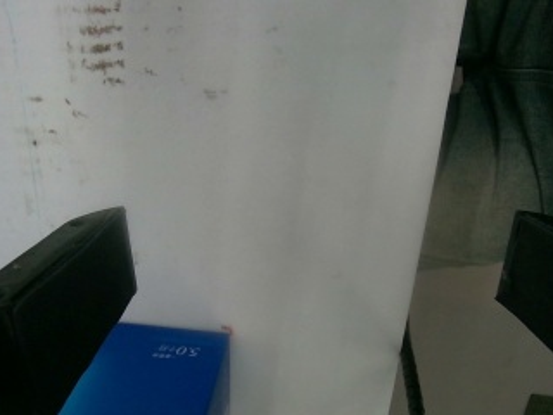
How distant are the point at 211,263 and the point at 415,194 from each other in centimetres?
16.3

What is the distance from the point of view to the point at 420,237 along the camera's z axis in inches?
11.10

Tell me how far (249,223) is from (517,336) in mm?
1117

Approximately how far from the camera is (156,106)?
0.264 meters

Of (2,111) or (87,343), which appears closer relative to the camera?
(87,343)

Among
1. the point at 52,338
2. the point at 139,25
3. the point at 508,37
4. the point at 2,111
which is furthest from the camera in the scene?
the point at 508,37

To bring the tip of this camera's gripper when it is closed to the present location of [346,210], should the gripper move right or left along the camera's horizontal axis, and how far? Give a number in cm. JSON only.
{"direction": "right", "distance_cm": 4.1}

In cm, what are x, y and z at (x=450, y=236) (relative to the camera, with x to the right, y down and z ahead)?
(18.1, 3.0, 38.8)

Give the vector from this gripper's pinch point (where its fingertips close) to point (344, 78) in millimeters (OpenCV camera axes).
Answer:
(36, -94, 138)

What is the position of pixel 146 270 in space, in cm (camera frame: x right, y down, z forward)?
(-10.5, 5.1, 30.1)

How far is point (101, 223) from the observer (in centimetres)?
8.0

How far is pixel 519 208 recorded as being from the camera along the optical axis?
36.6 centimetres

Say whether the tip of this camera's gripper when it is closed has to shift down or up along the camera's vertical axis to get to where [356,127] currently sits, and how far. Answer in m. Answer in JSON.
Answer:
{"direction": "up", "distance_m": 0.063}

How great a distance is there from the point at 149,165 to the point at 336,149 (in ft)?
0.447

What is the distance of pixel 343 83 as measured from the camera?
25.3 cm

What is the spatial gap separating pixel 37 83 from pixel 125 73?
6.5 cm

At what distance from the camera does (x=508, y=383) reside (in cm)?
111.2

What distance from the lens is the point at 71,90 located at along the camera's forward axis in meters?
0.264

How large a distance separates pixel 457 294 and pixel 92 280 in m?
1.126

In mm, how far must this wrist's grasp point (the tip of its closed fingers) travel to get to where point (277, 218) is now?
170

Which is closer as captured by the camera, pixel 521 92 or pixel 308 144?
pixel 308 144

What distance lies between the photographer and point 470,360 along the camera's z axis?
1095 millimetres

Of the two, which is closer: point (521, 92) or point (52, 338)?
point (52, 338)

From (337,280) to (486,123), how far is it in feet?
0.773

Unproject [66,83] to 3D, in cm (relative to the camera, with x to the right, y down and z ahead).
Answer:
(-14.7, -8.7, 26.2)

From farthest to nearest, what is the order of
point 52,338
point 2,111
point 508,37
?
1. point 508,37
2. point 2,111
3. point 52,338

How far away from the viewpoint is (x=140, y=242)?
295 mm
